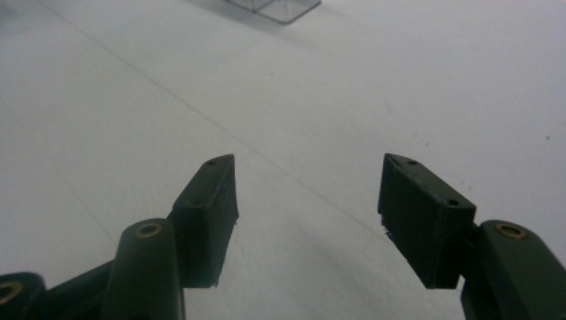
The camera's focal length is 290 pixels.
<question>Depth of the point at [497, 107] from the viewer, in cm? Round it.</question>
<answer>20 centimeters.</answer>
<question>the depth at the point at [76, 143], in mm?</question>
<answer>203 millimeters.</answer>
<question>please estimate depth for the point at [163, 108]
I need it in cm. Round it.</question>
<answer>22 centimeters.</answer>
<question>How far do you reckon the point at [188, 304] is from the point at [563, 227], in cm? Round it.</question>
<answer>19 centimeters.</answer>
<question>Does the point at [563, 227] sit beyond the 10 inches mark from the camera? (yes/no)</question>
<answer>No.</answer>
